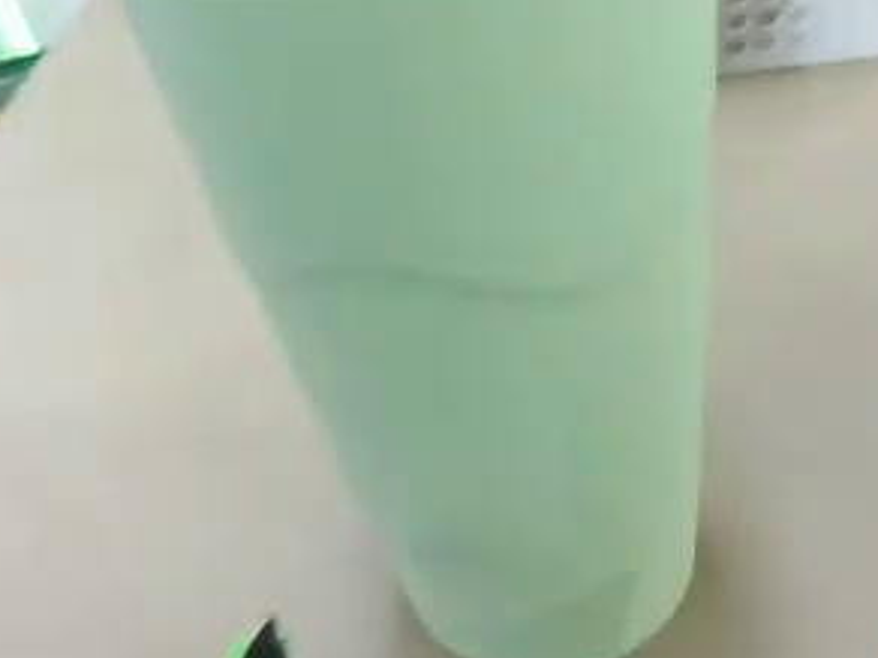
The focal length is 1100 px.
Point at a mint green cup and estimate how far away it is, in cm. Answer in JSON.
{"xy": [428, 10], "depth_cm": 11.3}
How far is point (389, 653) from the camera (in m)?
0.231
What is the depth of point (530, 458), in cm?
16.7
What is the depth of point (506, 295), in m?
0.143
